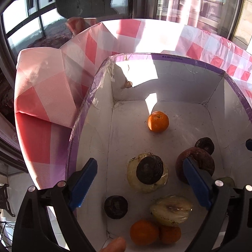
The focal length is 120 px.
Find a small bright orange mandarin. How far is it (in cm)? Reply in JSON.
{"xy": [158, 121], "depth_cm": 21.9}
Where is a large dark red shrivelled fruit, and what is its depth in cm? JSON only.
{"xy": [200, 158], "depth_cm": 15.7}
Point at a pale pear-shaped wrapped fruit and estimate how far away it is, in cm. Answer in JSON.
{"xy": [171, 210], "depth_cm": 13.2}
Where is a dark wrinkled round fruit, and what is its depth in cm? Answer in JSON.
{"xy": [150, 170], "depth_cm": 14.8}
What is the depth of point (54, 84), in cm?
8.5
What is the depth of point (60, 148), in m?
0.10
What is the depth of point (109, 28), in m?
0.22
